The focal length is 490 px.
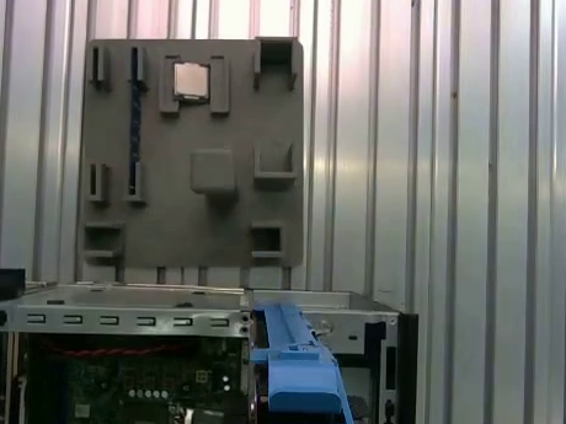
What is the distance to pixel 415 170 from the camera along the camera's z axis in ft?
1.589

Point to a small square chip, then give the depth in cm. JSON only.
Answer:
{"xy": [193, 80], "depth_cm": 45.9}

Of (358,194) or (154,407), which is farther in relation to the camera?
(358,194)

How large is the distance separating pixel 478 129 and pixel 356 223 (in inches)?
6.02

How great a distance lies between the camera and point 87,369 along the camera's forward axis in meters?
0.431

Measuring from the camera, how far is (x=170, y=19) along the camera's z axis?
1.582 ft

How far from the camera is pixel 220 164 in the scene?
0.325 meters

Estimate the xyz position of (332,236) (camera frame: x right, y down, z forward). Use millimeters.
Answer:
(48, 24, 474)

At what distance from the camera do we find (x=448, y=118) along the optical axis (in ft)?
1.612

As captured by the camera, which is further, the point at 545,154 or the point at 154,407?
the point at 545,154

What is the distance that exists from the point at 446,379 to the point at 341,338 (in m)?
0.230

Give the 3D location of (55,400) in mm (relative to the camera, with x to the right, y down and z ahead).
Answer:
(-200, 165, 412)

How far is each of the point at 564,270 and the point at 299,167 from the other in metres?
0.279

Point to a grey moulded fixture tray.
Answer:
(193, 154)

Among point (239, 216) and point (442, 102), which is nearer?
point (239, 216)

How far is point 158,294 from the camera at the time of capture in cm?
38.8

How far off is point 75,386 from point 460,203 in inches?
15.85

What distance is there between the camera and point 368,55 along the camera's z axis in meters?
0.491

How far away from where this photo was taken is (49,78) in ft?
1.539
